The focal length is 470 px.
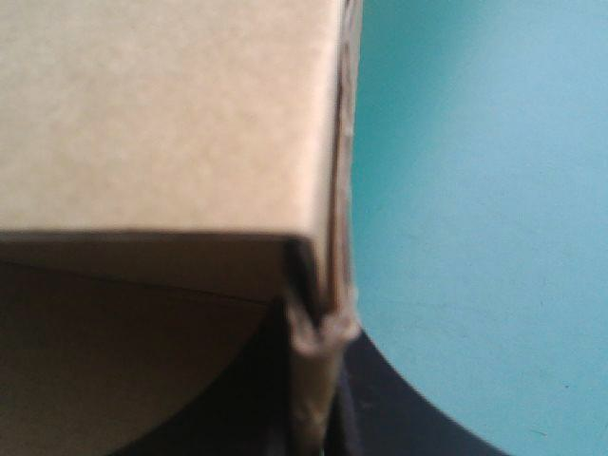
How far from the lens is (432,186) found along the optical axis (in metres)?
0.299

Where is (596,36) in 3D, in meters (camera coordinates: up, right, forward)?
(0.139, 0.240, 0.388)

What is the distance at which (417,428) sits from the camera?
0.066 m

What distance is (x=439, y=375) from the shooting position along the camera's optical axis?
0.746 feet

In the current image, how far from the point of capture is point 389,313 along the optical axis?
247 millimetres

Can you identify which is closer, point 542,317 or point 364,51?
point 542,317

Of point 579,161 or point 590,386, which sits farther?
point 579,161

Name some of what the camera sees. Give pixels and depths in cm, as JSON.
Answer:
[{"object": "teal-green cover", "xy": [475, 142], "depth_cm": 32.3}]

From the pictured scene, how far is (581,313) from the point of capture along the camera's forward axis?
246 millimetres

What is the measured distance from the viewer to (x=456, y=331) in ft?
0.790

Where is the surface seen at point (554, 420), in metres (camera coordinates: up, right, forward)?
(-0.097, 0.114, 0.215)

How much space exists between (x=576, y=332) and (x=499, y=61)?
0.226 metres

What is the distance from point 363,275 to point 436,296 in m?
0.040

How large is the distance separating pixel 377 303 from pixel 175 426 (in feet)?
0.637

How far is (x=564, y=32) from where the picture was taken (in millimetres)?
394

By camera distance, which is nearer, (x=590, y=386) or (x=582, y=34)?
(x=590, y=386)

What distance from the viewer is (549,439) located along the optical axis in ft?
0.688

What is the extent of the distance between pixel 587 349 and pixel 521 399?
4.6 centimetres
